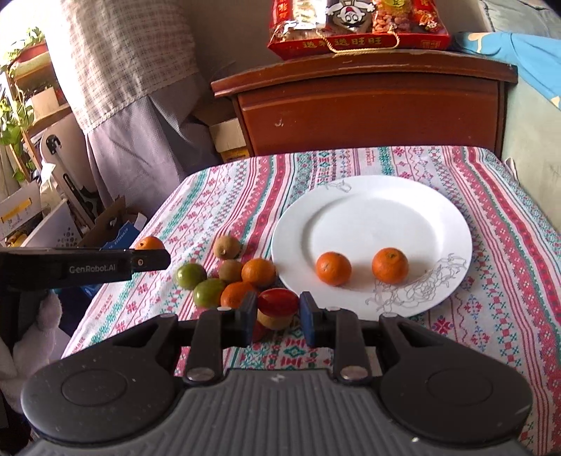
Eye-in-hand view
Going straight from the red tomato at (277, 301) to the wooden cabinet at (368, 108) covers 33.8 cm.
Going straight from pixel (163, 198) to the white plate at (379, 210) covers 54.9 cm.
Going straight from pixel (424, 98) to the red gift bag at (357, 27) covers 25.1 cm.
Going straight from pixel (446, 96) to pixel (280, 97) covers 26.3 cm.
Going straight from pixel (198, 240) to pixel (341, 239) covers 17.9 cm.
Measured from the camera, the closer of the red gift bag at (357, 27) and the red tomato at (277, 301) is the red tomato.
